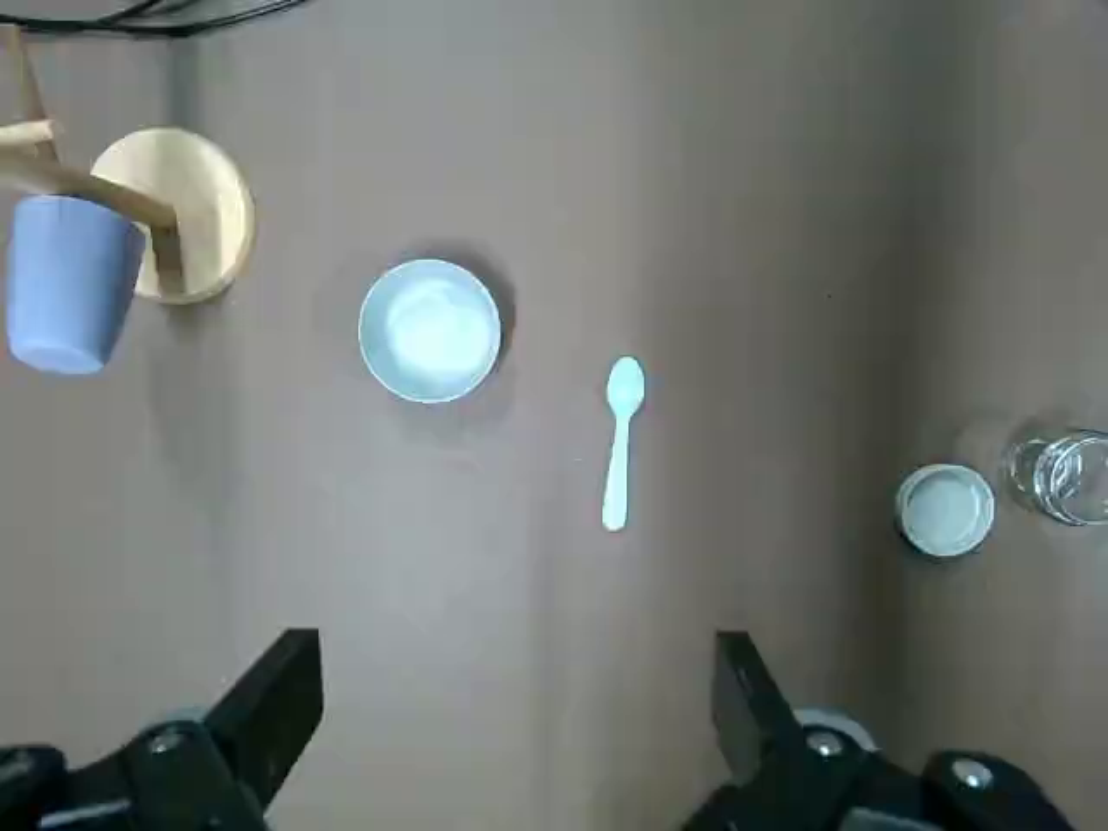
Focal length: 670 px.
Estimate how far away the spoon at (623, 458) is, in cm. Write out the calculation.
True span ≈ 15.7 cm
Opposite edges: (621, 527), (626, 357)
Span in pixels = √((626 − 621)² + (527 − 357)²) = 170 px
Distance = focal length × true span ÷ span in pixels = 670 × 15.7 ÷ 170 = 61.9 cm
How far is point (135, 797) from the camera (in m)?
0.083
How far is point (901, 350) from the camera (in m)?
0.608
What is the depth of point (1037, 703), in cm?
64.5
